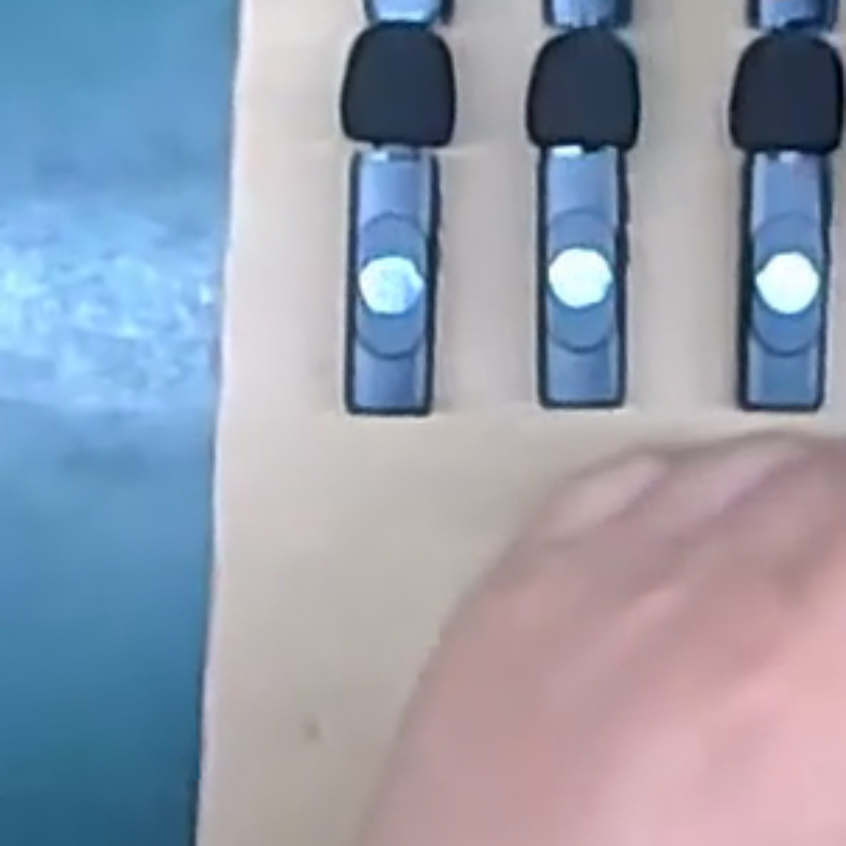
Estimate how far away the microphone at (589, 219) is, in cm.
33.1
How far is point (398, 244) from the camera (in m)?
0.32
